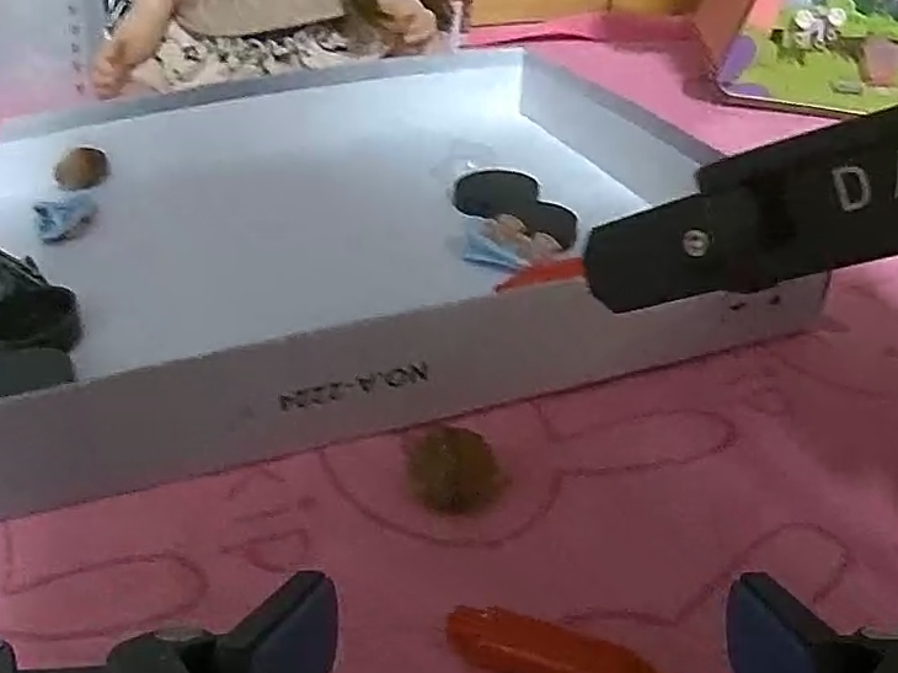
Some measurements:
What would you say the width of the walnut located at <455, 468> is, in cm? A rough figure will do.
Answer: About 2 cm.
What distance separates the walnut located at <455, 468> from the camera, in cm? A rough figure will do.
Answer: It's 20 cm away.
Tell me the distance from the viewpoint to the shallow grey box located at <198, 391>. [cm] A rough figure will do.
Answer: Depth: 20 cm.
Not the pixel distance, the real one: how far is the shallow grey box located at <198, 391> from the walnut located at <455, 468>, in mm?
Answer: It's about 61 mm.
